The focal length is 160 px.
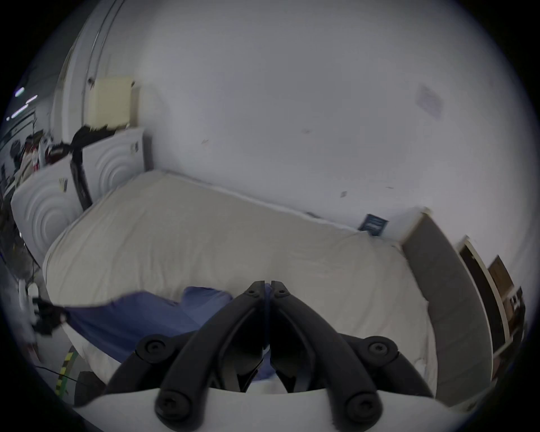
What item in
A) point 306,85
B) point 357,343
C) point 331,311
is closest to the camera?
point 357,343

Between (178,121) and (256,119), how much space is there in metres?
0.638

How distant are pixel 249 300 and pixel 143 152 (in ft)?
4.993

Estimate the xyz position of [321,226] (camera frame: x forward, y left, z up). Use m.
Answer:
(0.890, -0.296, -0.060)

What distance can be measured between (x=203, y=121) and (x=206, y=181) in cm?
45.0

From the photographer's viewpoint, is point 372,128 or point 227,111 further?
point 227,111

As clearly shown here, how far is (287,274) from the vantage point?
0.579 m

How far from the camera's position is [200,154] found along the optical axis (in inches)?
41.01

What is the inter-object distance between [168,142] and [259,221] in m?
1.040

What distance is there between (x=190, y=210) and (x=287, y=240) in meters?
0.513

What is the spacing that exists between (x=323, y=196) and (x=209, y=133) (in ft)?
2.850

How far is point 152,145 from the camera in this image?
1103 mm

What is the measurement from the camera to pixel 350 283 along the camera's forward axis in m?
0.584

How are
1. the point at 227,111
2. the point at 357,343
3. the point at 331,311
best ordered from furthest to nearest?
the point at 227,111, the point at 331,311, the point at 357,343

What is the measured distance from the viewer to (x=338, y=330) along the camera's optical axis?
41.2 centimetres

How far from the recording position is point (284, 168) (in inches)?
37.25

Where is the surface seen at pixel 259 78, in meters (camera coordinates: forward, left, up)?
(0.686, 0.058, 0.784)

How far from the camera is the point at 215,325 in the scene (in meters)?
0.059

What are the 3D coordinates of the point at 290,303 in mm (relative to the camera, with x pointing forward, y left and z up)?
(79, -11, -48)

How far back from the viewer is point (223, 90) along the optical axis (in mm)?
764

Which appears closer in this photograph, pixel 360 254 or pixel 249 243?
pixel 249 243

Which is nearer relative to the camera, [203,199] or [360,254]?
[360,254]

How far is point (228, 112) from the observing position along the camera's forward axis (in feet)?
2.757
